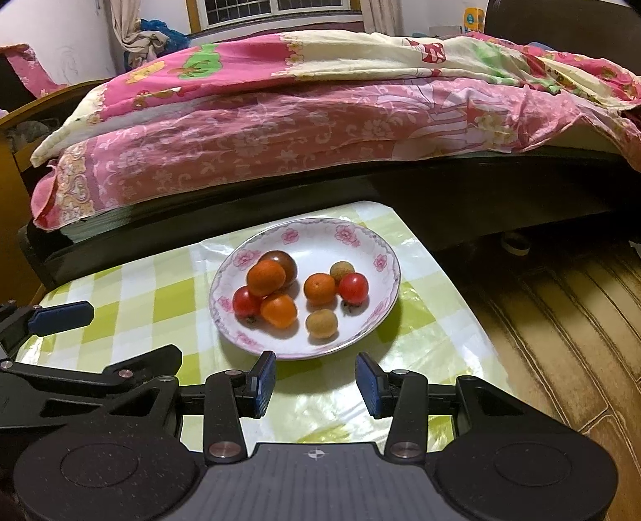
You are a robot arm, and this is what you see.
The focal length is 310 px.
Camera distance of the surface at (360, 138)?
37.6 centimeters.
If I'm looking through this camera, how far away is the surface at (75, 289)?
35.6 centimeters.
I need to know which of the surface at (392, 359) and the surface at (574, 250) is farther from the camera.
The surface at (574, 250).
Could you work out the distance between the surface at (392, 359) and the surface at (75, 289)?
44.7 centimeters.
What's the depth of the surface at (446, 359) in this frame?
23.4 centimeters.
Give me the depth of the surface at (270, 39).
38.6 centimeters.
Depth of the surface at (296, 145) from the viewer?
37.1 centimeters.
